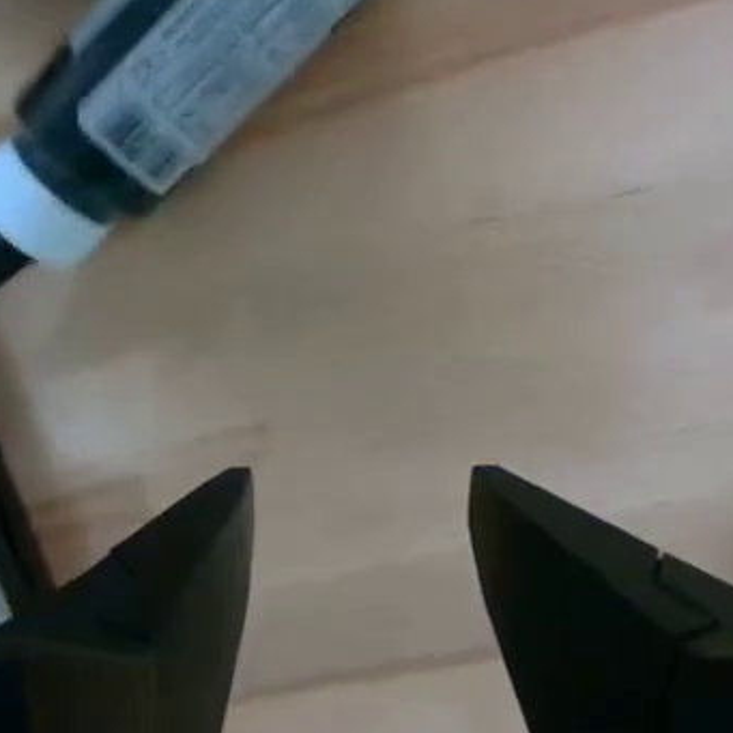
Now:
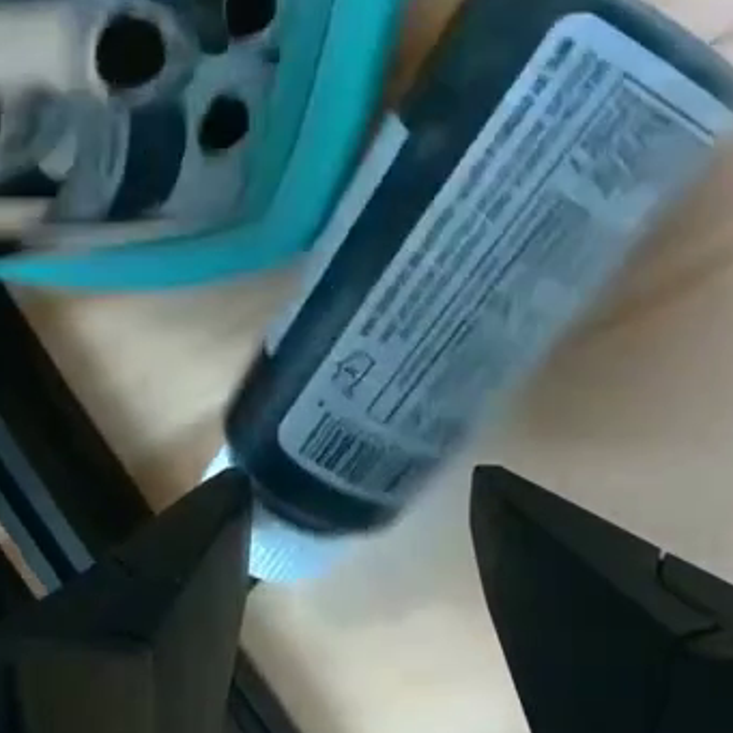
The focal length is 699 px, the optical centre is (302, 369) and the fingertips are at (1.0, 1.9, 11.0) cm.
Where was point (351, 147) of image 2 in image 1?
out of view
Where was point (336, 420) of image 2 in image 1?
[129, 104]
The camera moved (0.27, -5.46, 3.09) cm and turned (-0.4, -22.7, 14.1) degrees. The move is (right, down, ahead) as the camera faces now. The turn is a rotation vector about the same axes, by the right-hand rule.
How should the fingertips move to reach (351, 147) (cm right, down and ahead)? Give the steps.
In image 1: out of view, so can't triangulate
Estimated depth ~ 9.1 cm
Right of the camera = (x - centre x) * depth / focal length = (351 - 302) * 9.1 / 699 = 0.6 cm
Down from the camera = (y - centre y) * depth / focal length = (147 - 369) * 9.1 / 699 = -2.9 cm
Offset = (right, down, depth) - fingertips = (0.6, -2.9, 9.1) - (1.0, 1.9, 11.0) = (-0.4, -4.8, -1.9) cm
If I closed now, would that point be between the fingertips? no
